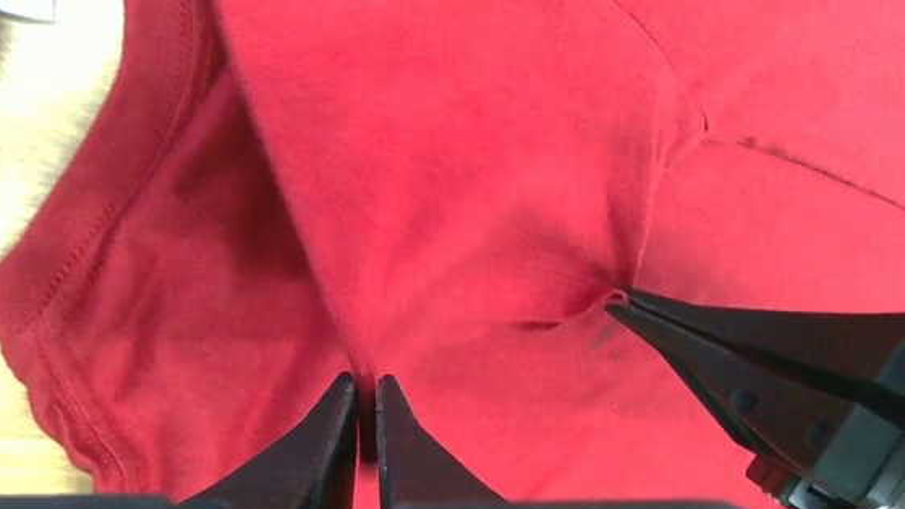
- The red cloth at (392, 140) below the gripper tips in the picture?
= no
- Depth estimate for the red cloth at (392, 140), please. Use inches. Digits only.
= 8.2
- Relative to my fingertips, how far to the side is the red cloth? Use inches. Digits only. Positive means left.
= -0.3
